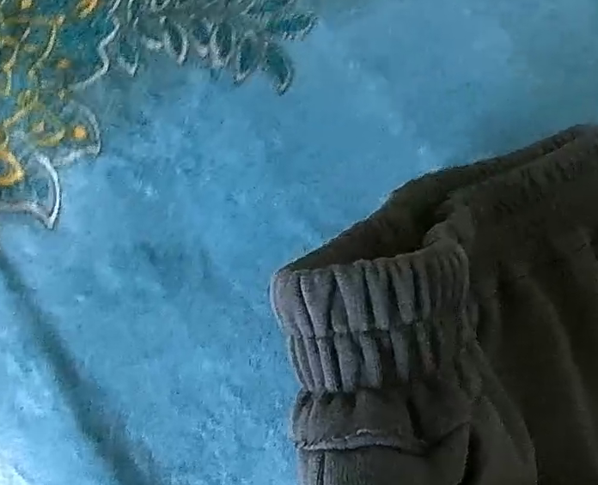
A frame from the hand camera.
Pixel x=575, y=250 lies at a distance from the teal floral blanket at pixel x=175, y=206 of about 17.2cm.
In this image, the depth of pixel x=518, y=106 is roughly 24.6cm.
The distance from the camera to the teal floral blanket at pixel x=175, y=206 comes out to 23.6cm.
